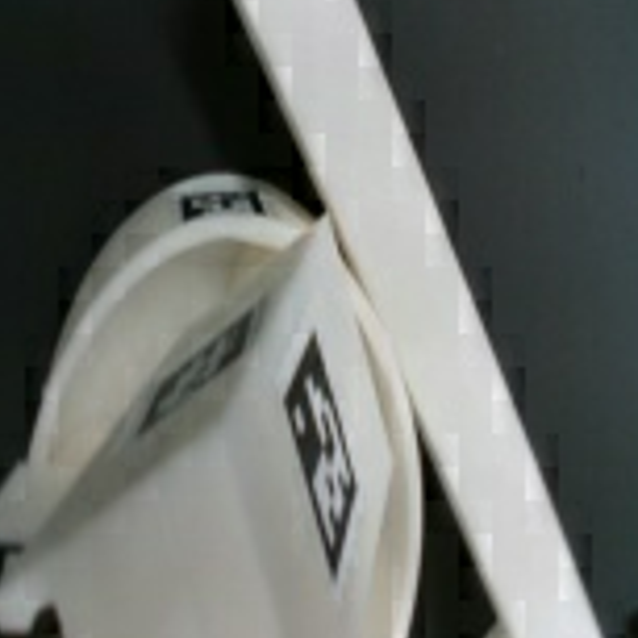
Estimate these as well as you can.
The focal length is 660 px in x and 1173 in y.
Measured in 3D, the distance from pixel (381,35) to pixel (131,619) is 123 mm.
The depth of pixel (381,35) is 182 mm.
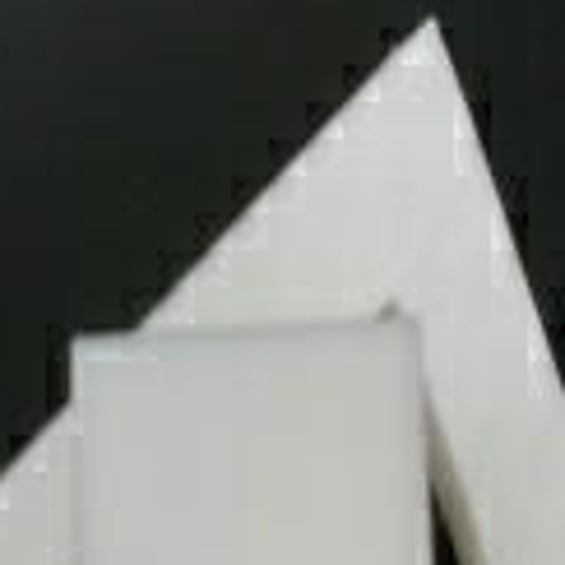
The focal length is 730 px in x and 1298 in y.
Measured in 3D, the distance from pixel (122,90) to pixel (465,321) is 76 mm.
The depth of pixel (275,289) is 132 mm.
